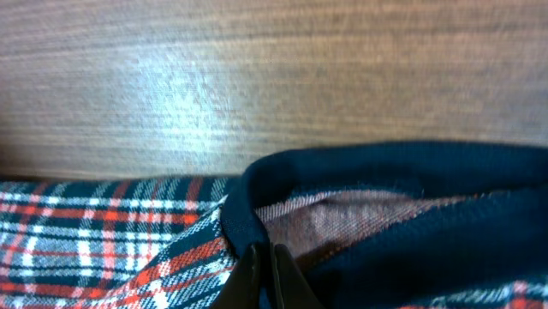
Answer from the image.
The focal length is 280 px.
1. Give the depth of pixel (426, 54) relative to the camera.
10.7 centimetres
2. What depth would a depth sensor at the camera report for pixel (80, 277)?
14.0 centimetres
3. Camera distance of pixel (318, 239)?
11.0 centimetres
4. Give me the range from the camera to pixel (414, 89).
10.9 centimetres
